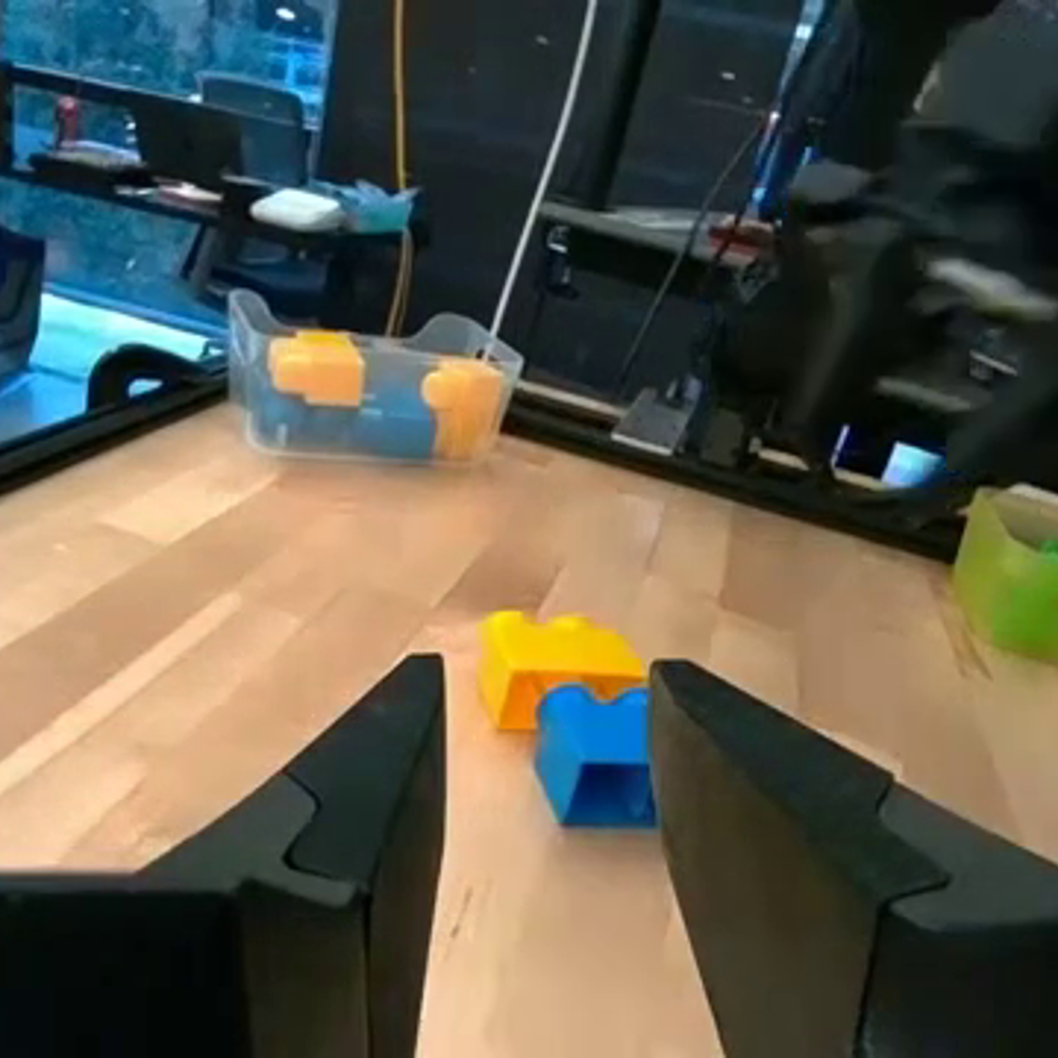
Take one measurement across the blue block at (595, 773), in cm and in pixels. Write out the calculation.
Physical size ≈ 4.7 cm
Endpoints: (595, 700), (595, 824)
Size in the image = 824 - 700 = 124 px
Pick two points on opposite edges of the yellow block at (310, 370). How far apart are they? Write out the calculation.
Physical size ≈ 5.9 cm
Endpoints: (271, 370), (362, 370)
Size in the image = 362 - 271 = 91 px
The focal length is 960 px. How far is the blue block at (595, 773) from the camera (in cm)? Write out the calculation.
Depth = focal length * physical size / size in the image = 960 * 4.7 / 124 = 36.4 cm
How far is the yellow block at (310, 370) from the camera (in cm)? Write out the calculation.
Depth = focal length * physical size / size in the image = 960 * 5.9 / 91 = 62.2 cm
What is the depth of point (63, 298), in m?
3.554
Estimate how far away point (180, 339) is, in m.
3.443
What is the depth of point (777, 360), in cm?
69.0
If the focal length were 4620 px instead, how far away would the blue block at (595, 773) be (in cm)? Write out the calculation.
Depth = focal length * physical size / size in the image = 4620 * 4.7 / 124 = 175.1 cm
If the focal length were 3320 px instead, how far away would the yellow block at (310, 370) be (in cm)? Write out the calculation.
Depth = focal length * physical size / size in the image = 3320 * 5.9 / 91 = 215.3 cm
